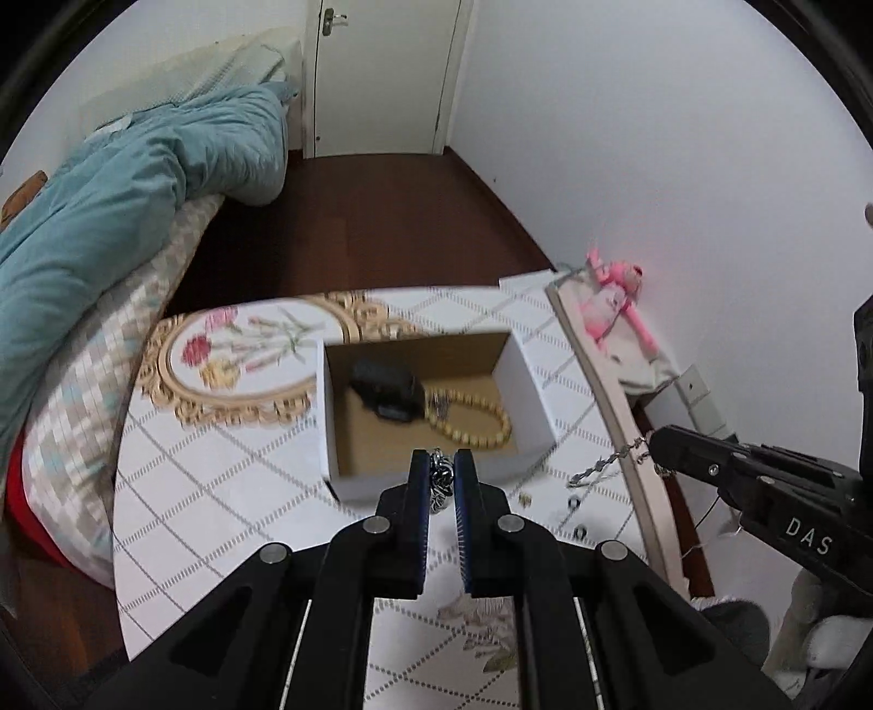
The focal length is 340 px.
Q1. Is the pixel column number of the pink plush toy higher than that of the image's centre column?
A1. yes

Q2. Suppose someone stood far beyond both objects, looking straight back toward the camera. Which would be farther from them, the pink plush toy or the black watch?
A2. the black watch

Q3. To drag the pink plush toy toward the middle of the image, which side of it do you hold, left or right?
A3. left

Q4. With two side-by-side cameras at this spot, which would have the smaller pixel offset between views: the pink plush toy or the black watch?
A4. the pink plush toy

